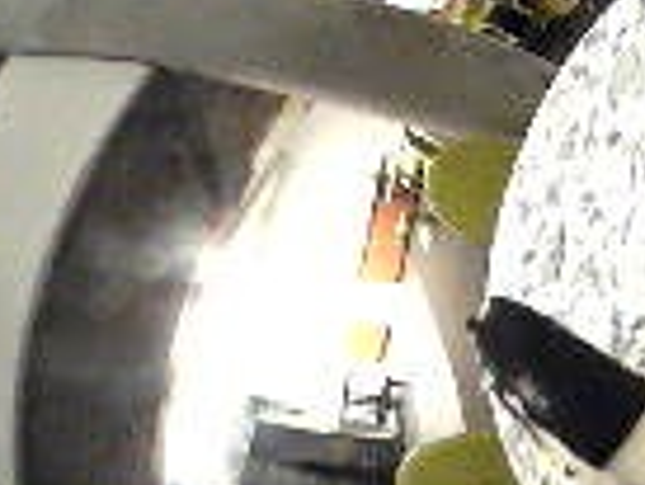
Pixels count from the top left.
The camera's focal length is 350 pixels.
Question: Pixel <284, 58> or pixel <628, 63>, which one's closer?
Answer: pixel <628, 63>

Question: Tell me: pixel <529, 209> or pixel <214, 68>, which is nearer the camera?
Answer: pixel <529, 209>

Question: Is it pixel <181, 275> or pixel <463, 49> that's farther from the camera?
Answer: pixel <181, 275>

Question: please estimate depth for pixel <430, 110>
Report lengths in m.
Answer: 1.73

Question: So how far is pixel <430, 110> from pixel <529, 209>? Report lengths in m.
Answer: 1.22

